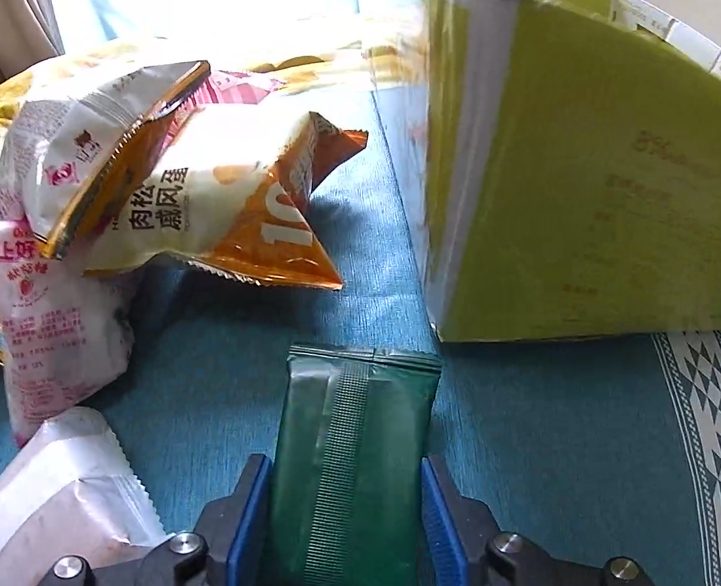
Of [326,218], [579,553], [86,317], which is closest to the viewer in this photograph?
[579,553]

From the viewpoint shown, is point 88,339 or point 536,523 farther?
point 88,339

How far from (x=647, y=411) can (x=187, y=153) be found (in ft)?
0.73

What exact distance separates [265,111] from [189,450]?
6.05 inches

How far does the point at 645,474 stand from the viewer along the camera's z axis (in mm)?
121

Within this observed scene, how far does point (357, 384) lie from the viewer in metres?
0.12

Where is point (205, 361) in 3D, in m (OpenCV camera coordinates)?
(-0.064, 0.026, 0.154)

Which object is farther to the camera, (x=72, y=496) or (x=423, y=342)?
(x=423, y=342)

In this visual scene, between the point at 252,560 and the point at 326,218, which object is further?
the point at 326,218

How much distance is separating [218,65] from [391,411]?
88.0cm

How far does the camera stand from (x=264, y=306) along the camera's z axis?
170 millimetres

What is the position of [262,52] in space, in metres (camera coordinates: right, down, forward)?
(-0.202, -0.535, 0.748)

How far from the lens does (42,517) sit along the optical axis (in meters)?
0.08

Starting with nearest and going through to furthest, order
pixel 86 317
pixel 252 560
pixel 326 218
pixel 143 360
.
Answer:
1. pixel 252 560
2. pixel 86 317
3. pixel 143 360
4. pixel 326 218

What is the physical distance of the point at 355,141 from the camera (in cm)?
21.3

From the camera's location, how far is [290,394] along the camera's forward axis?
0.12 m

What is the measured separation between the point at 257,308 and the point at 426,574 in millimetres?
124

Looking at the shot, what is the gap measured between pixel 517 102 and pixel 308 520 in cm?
12.3

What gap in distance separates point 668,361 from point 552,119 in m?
0.14

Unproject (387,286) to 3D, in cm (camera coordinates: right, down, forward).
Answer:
(1.2, -0.3, 17.7)

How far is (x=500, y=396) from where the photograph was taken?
14.3 centimetres

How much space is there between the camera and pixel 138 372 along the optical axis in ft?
0.50

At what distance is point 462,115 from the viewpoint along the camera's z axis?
3.89 inches
